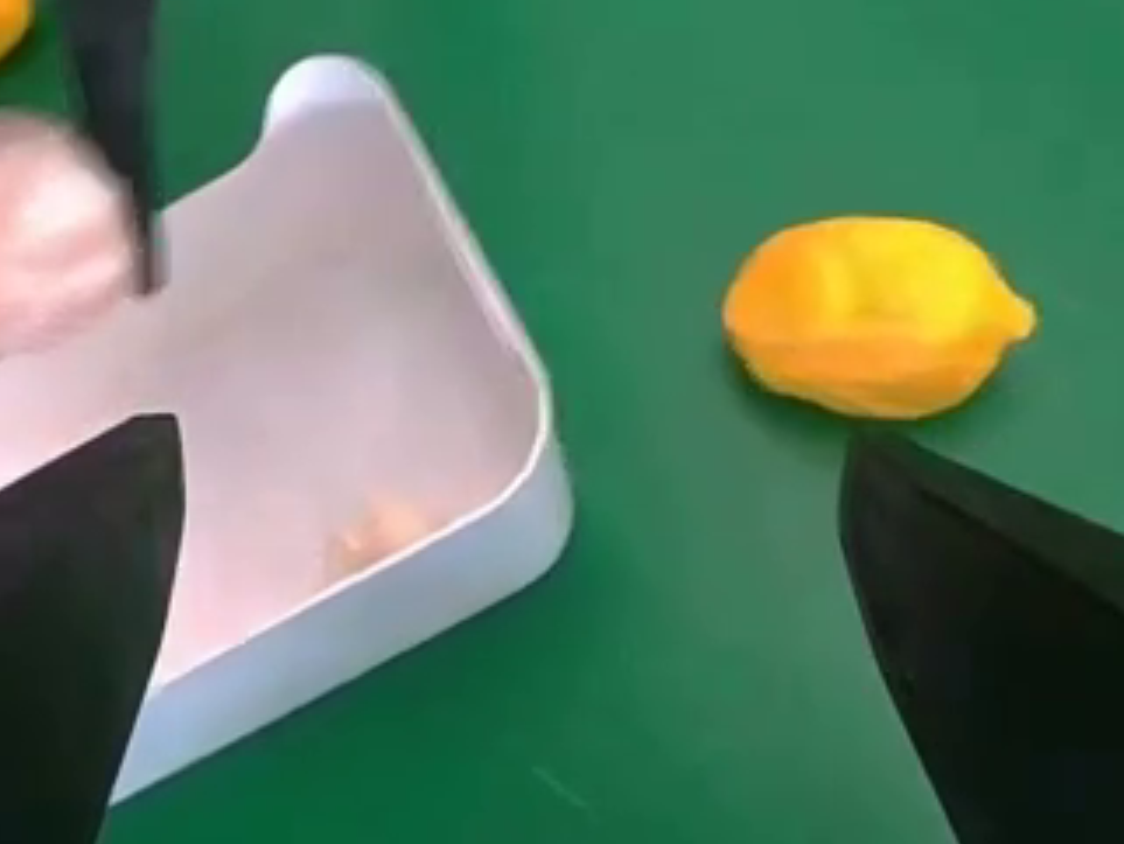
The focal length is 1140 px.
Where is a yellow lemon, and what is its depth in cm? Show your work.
Position in the image: (877, 316)
Opposite edges: (726, 318), (1034, 318)
Size in the image = 1034 - 726 = 308 px
Physical size ≈ 7.1 cm
Distance = focal length * physical size / size in the image = 1140 * 7.1 / 308 = 26.3 cm
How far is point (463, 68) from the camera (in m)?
0.392
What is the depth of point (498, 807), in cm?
28.1
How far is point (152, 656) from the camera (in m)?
0.097
